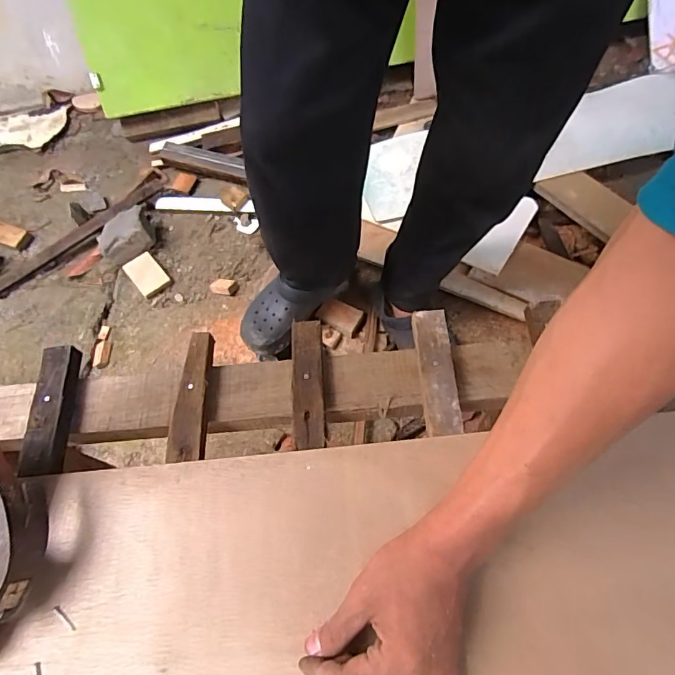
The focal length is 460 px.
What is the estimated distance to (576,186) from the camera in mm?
1135

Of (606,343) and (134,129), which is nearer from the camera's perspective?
(606,343)

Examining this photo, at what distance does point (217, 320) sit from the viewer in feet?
3.686

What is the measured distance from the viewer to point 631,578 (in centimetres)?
35.2

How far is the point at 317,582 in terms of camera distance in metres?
0.372

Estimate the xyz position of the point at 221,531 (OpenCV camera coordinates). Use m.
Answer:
(-0.099, 0.167, 0.396)

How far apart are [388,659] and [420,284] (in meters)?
0.685

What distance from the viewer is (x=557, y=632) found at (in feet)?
1.125

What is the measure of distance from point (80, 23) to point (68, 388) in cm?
134.2

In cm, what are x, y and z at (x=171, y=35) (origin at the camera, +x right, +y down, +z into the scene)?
(-49.1, -89.2, 136.1)

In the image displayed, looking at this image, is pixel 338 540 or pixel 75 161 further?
pixel 75 161

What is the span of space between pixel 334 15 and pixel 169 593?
0.556 m

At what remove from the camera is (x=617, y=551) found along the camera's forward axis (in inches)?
14.35

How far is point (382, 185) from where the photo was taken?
118.5cm

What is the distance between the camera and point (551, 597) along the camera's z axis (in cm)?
35.3

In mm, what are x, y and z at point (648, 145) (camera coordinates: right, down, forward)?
(811, -501, 1201)

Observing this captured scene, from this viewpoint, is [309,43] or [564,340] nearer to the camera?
[564,340]

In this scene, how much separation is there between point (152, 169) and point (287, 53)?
1058 millimetres

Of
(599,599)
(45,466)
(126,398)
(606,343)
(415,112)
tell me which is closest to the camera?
(606,343)

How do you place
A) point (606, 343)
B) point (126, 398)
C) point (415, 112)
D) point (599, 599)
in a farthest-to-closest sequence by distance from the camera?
point (415, 112) → point (126, 398) → point (599, 599) → point (606, 343)

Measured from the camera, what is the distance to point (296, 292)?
3.210ft

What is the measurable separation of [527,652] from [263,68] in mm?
590

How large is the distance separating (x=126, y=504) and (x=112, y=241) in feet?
3.182
